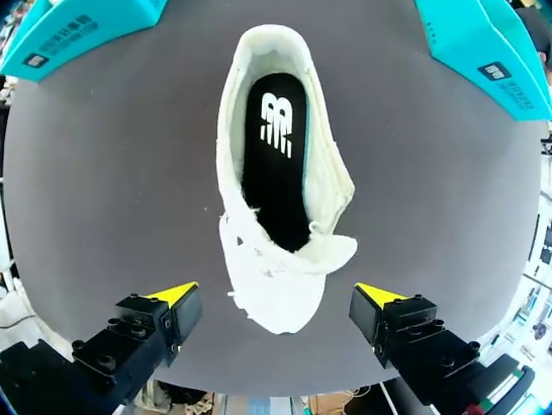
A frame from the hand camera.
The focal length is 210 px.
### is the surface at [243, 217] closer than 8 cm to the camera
no

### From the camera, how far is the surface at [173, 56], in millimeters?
193 mm

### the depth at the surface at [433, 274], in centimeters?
26.6 cm

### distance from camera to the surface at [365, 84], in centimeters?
21.1 cm

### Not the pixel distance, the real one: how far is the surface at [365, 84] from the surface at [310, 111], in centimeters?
13.8 cm

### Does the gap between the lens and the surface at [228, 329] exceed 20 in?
no

